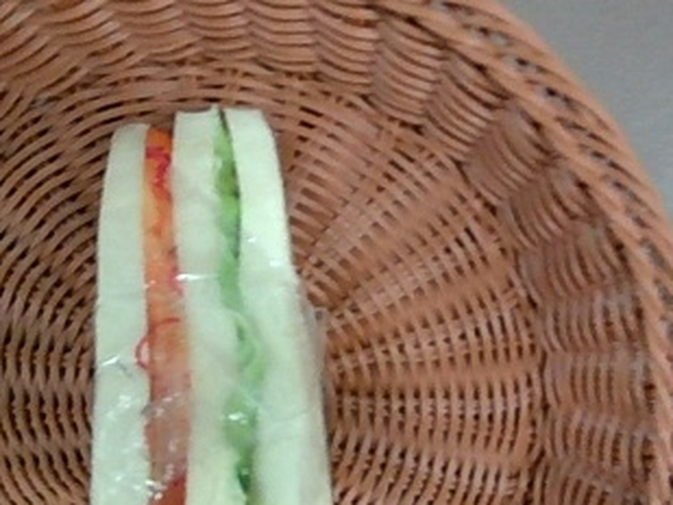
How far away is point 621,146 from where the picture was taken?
0.745ft

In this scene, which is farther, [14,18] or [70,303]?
[70,303]

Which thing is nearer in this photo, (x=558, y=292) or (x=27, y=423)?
(x=558, y=292)

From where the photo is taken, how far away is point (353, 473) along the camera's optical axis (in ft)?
0.932

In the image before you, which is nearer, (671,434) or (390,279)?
(671,434)

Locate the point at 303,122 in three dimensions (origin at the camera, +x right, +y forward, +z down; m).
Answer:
(-0.010, 0.274, -0.041)

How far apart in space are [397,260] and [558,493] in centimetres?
9.4

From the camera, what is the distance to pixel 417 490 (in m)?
0.283

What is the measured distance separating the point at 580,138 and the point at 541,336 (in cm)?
7.7

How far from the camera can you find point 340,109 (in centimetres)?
27.4

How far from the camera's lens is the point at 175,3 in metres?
0.250

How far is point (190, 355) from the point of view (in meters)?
0.209

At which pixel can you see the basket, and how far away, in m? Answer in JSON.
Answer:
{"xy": [554, 244], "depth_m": 0.257}

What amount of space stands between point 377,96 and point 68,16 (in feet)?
0.307

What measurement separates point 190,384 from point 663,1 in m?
0.201

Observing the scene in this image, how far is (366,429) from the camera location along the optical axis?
282 mm

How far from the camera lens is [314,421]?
0.699 ft

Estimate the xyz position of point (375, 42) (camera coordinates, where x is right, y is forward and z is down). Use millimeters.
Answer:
(12, 246, -61)
